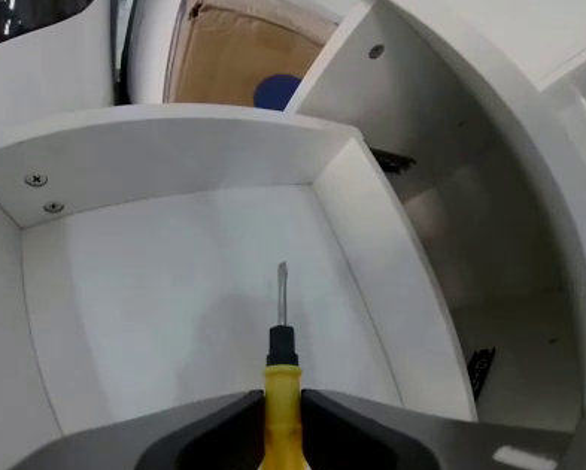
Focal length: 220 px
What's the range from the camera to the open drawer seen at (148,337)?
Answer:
It's 12.4 cm away.
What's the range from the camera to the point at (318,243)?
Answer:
It's 23.1 cm away.
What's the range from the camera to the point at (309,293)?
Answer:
It's 19.8 cm away.
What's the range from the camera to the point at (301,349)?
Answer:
It's 16.9 cm away.
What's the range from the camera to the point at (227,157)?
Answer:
It's 17.4 cm away.
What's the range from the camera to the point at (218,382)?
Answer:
It's 12.9 cm away.
